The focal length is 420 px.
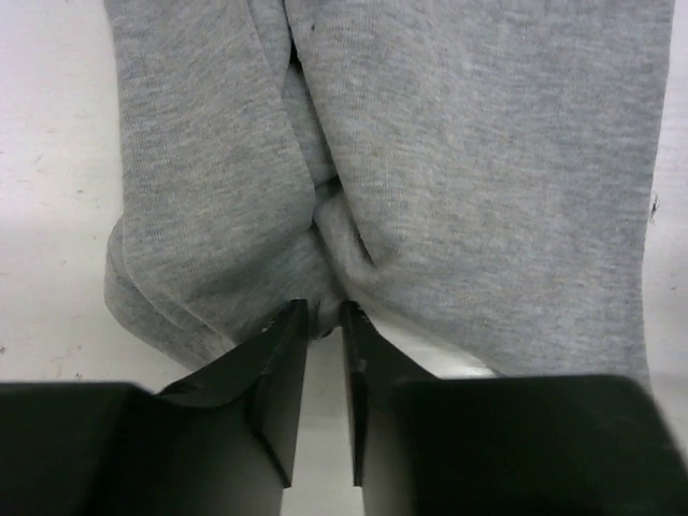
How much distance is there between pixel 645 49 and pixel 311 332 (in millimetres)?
151

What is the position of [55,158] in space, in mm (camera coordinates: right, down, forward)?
(-104, -39, 153)

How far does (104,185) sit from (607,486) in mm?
168

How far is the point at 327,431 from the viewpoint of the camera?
0.158 metres

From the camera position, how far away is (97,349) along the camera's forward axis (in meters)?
0.158

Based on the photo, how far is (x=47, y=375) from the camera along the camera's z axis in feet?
0.524

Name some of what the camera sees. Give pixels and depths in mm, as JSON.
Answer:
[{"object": "grey T-shirt", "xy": [484, 161], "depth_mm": 139}]

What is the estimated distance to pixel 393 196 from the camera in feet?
0.380

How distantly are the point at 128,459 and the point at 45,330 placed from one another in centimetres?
15.0

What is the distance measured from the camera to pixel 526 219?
139 mm

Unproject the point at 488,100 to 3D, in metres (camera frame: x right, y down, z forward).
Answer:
(0.053, -0.056, 0.144)

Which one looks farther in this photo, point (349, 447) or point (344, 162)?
point (349, 447)

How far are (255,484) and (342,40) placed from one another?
11.3 centimetres

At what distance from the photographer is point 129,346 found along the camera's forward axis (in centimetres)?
15.8

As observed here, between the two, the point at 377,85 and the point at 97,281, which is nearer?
the point at 377,85

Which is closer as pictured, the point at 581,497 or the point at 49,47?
the point at 581,497

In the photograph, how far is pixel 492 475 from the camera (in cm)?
3.0

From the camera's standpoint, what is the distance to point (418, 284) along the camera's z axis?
0.120 m
